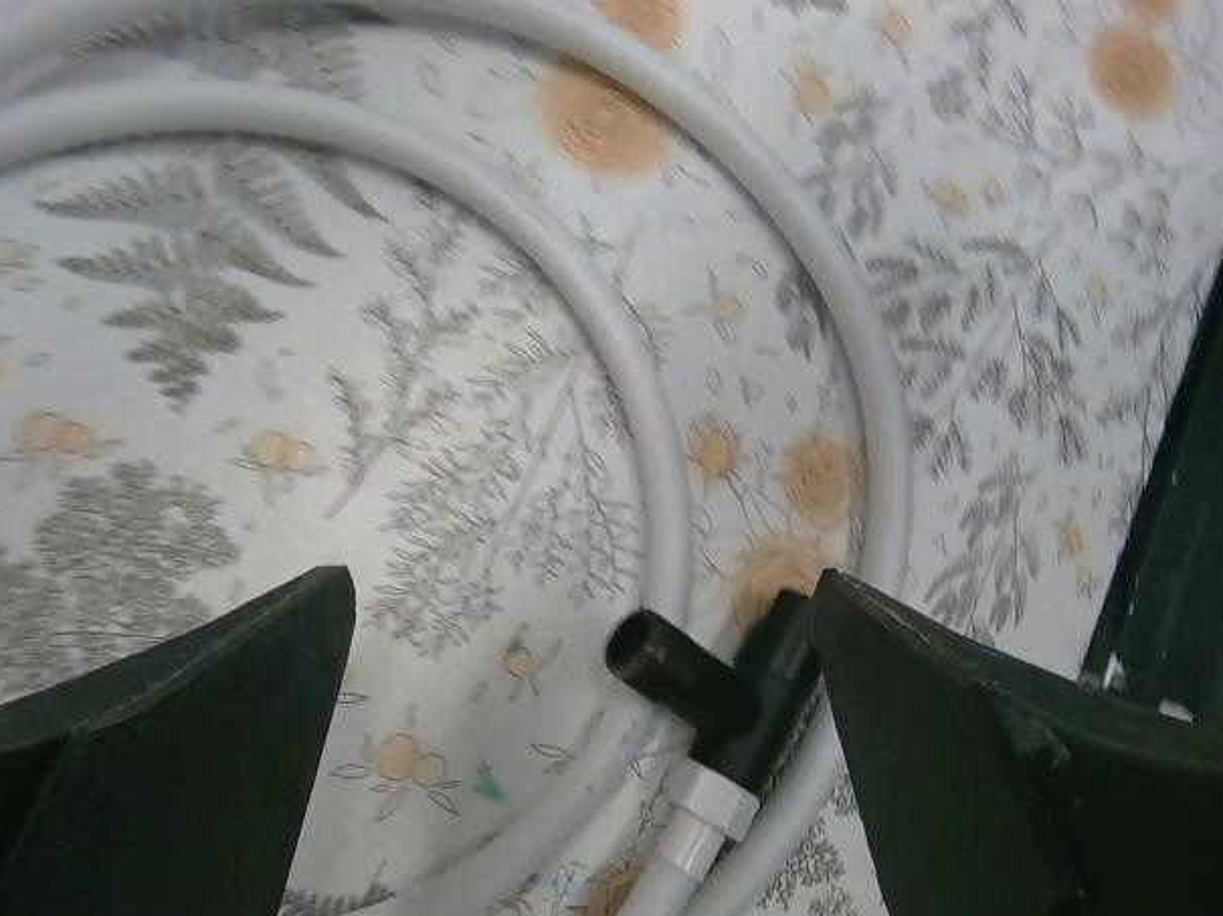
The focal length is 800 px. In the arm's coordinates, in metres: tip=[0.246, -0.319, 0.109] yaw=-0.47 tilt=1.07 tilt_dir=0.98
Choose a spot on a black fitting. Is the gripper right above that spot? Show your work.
Black fitting: pixel (653, 656)
Spot straight below the gripper: (520, 604)
Error right in the picture ≈ 0.031 m
Error up in the picture ≈ -0.015 m
Picture right, in the arm's axes = (cos(yaw), sin(yaw)) = (cos(-0.47), sin(-0.47)) = (0.892, -0.453)
Picture up, in the arm's axes = (-sin(yaw), cos(yaw)) = (0.453, 0.892)
Move = error right * picture right + error up * picture up = 0.031 * (0.892, -0.453) + (-0.015) * (0.453, 0.892) = (0.021, -0.027) m
Target = tip + move = (0.246, -0.319) + (0.021, -0.027) = (0.267, -0.346) m
Length of the move = sqrt(0.021^2 + (-0.027)^2) = 0.034 m
Lined up (within 0.02 m)? 0.034 >= 0.02, so no
